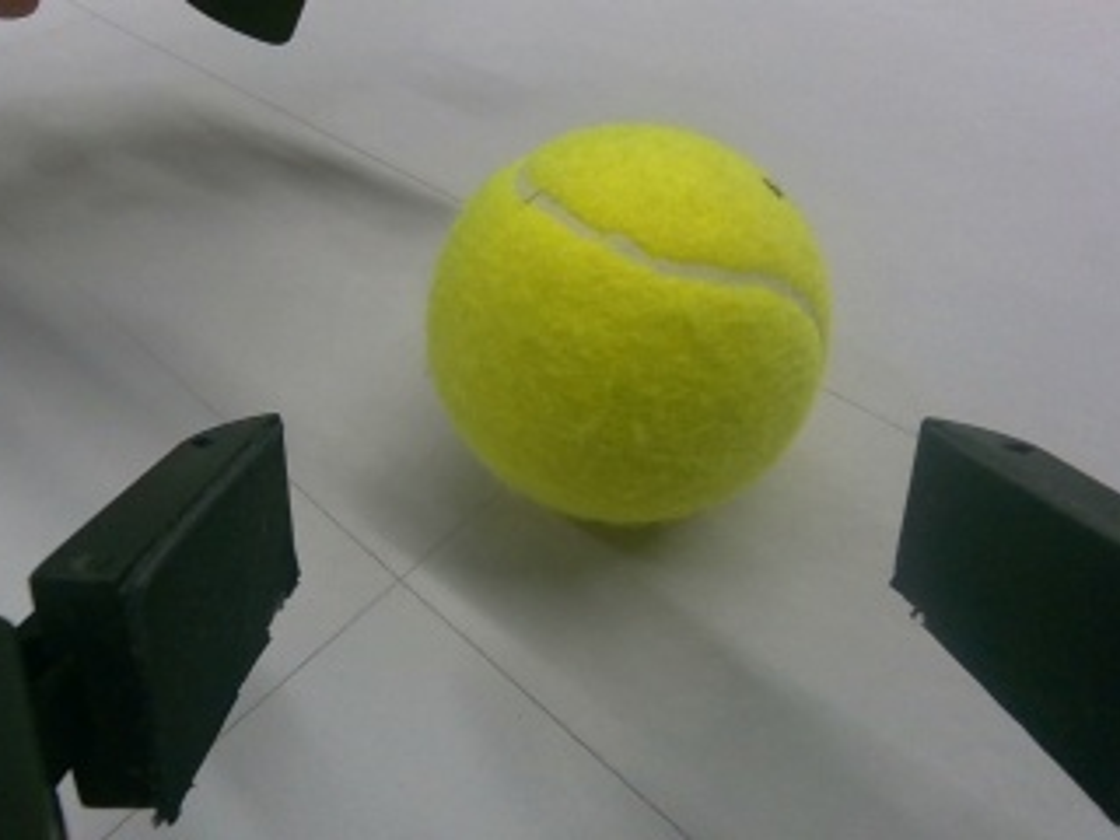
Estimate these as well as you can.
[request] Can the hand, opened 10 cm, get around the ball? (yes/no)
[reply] Yes.
